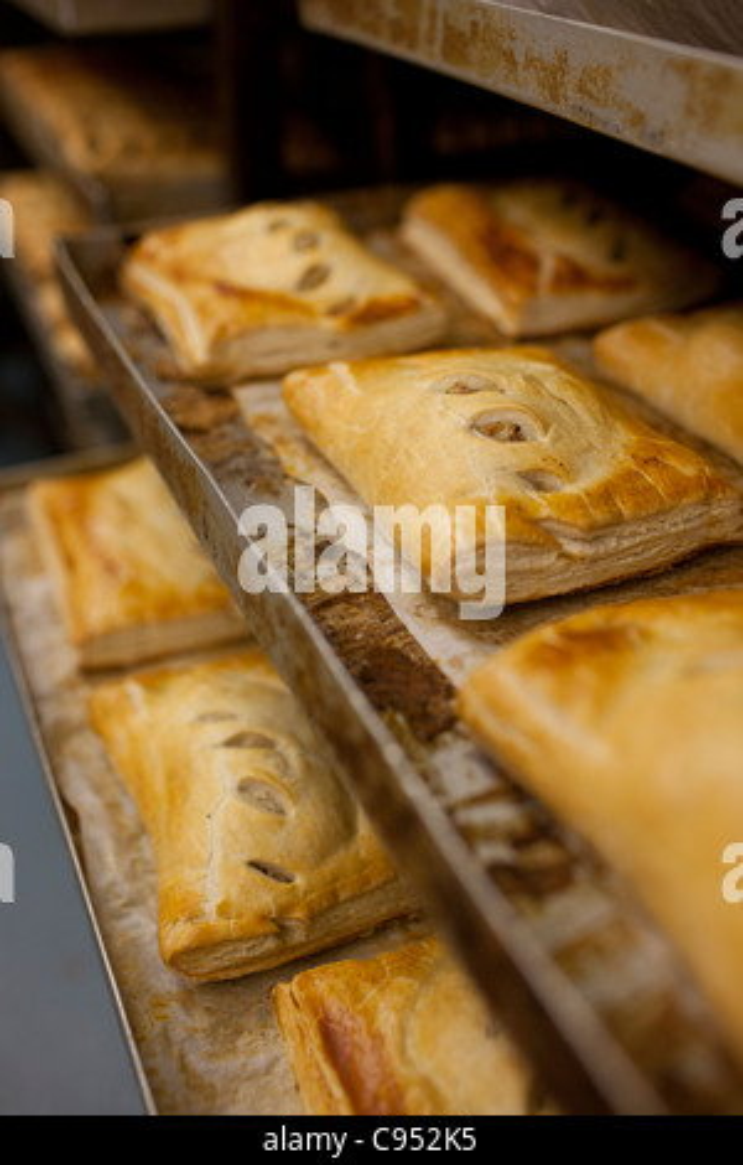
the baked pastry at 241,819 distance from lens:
20.3 inches.
